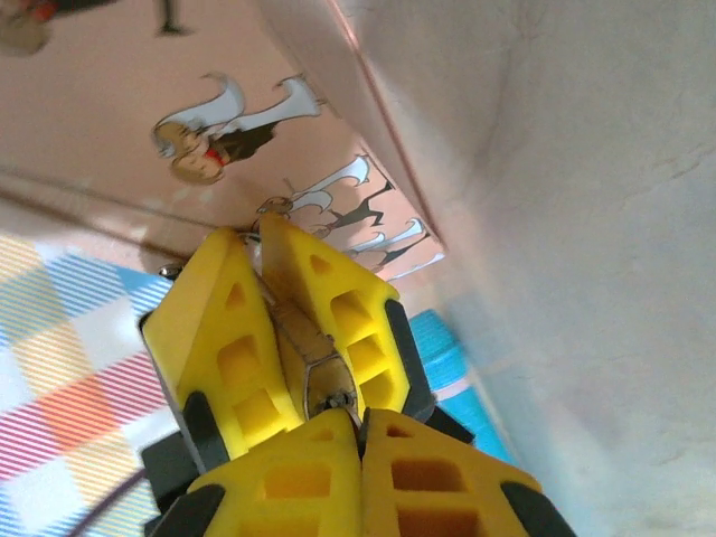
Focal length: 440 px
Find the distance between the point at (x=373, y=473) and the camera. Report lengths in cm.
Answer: 6.6 cm.
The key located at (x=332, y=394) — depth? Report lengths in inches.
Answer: 3.7 in.
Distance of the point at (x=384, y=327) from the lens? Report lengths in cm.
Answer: 11.6 cm.
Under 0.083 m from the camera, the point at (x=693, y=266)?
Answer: No.
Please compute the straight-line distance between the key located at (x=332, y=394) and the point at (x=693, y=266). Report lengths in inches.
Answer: 4.5 in.
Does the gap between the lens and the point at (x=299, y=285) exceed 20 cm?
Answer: No.
